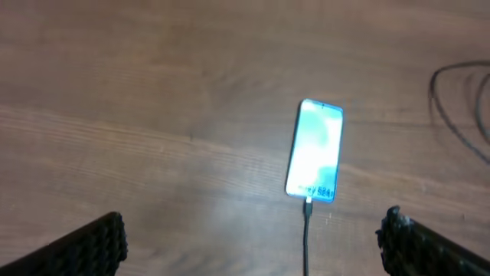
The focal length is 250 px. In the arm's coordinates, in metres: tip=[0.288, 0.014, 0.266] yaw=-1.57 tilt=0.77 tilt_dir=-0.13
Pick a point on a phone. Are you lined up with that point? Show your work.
Phone: at (317, 142)
Where the gripper would land, going straight down: (220, 218)
Gap right in the image ≈ 0.148 m
Gap up in the image ≈ 0.117 m
Image right, in the arm's axes = (cos(yaw), sin(yaw)) = (cos(-1.57), sin(-1.57)) = (0.001, -1.000)
Image up, in the arm's axes = (-sin(yaw), cos(yaw)) = (1.000, 0.001)
Move = gap right * image right + gap up * image up = 0.148 * (0.001, -1.000) + 0.117 * (1.000, 0.001) = (0.117, -0.148) m
New position = tip + move = (0.288, 0.014) + (0.117, -0.148) = (0.405, -0.134) m
Distance to move = sqrt(0.117^2 + (-0.148)^2) = 0.189 m
Lined up (within 0.02 m)? 0.189 >= 0.02, so no
